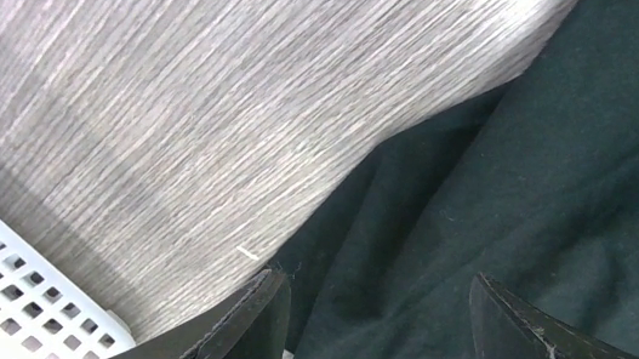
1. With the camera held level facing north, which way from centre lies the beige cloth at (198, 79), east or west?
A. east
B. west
B. west
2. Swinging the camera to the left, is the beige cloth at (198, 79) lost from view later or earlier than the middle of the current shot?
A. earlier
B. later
B. later
